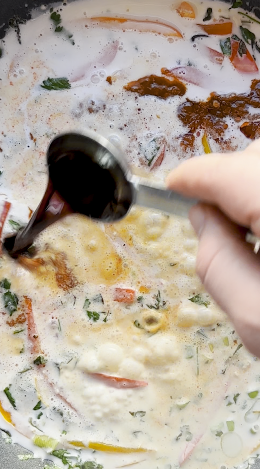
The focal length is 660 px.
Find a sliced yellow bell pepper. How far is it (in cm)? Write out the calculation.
Location: (113, 448)
Opposite edges: (88, 445), (146, 451)
Size in the image = √((146 − 88)² + (451 − 445)²) = 58 px
Physical size ≈ 3.2 cm
Distance from the camera = focal length × physical size ÷ size in the image = 660 × 3.2 ÷ 58 = 36.4 cm
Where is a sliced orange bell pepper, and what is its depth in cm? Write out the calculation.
Location: (142, 23)
Opposite edges: (89, 18), (179, 31)
Size in the image = √((179 − 89)² + (31 − 18)²) = 91 px
Physical size ≈ 5.2 cm
Distance from the camera = focal length × physical size ÷ size in the image = 660 × 5.2 ÷ 91 = 37.7 cm
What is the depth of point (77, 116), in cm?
37.8
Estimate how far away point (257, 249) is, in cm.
24.1
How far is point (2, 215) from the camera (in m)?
0.371
